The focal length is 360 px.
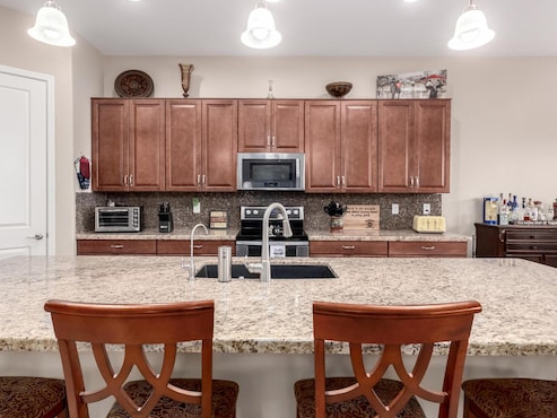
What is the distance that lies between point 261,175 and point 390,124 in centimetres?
141

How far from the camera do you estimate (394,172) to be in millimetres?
3740

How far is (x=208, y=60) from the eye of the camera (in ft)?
13.0

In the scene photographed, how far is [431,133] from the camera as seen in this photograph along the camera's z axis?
145 inches

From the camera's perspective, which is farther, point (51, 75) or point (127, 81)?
point (127, 81)

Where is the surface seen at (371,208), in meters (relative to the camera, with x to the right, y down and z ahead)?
(1.03, -0.01, 4.07)

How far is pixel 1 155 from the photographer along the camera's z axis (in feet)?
9.61

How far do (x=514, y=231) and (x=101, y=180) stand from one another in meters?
4.10

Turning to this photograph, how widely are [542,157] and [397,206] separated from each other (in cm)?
170

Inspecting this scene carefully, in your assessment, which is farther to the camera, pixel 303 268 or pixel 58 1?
pixel 58 1

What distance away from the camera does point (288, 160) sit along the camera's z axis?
3.66m

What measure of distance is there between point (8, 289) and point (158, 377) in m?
0.99

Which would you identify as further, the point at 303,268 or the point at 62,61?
the point at 62,61

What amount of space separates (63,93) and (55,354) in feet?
8.89

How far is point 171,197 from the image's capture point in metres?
4.02

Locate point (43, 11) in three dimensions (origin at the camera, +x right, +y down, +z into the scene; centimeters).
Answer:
(-107, -90, 160)

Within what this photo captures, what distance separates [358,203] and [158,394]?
3.44 meters

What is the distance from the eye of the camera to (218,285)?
1.56m

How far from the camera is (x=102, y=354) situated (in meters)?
0.86

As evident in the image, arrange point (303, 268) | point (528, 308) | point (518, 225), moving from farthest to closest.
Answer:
1. point (518, 225)
2. point (303, 268)
3. point (528, 308)

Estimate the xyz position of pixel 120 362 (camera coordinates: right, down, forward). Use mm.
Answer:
(-580, 560, 1326)

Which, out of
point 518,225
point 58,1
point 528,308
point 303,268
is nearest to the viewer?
point 528,308

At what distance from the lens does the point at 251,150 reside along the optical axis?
12.1ft
